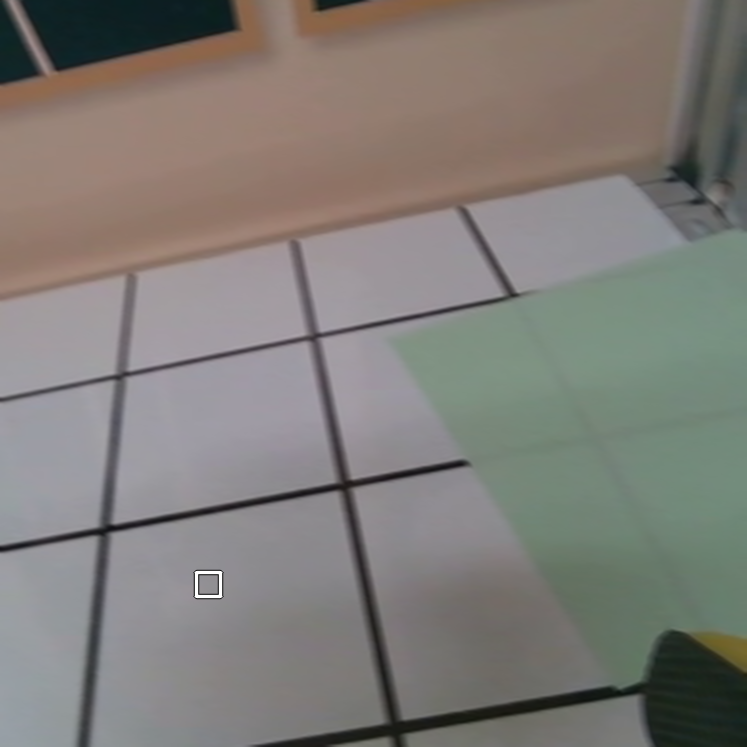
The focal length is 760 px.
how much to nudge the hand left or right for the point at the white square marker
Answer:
Close to 24 millimeters left.
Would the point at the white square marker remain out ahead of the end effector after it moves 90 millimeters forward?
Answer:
Yes.
